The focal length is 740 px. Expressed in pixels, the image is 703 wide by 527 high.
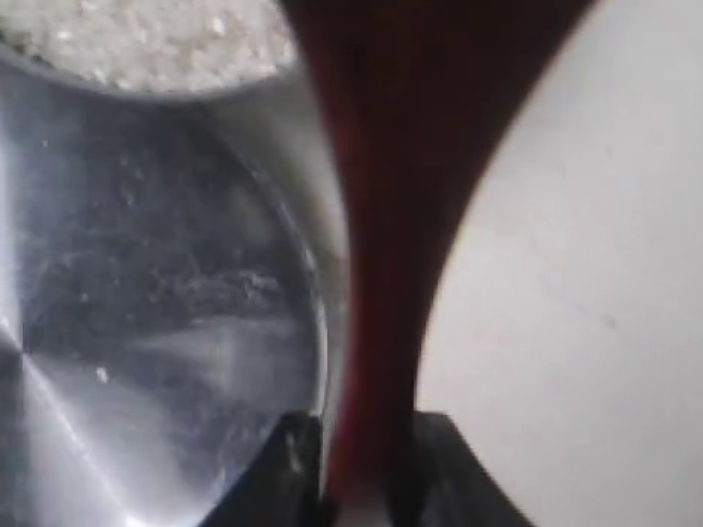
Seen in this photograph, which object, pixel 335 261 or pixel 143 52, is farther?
pixel 335 261

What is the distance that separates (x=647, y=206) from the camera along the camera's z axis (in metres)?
0.26

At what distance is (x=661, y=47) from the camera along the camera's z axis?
25.1 centimetres

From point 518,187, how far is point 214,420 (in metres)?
0.13

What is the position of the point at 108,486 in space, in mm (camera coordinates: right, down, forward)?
(-82, 76, 256)

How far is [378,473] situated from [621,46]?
0.648 feet

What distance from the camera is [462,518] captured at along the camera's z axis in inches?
3.29

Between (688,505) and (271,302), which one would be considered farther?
(688,505)

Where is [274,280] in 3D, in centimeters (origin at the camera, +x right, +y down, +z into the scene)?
(-2.5, 0.6, 24.1)

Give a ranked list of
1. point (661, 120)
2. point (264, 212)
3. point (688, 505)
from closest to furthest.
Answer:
1. point (264, 212)
2. point (661, 120)
3. point (688, 505)

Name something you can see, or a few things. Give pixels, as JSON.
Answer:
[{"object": "spoon", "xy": [379, 238]}]

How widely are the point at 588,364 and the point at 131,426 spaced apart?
0.16m

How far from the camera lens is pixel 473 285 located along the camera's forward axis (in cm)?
25.7

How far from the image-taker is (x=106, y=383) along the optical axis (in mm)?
251

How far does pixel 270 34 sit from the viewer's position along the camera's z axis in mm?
183

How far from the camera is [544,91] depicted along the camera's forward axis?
0.25 metres

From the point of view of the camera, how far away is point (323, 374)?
0.24m
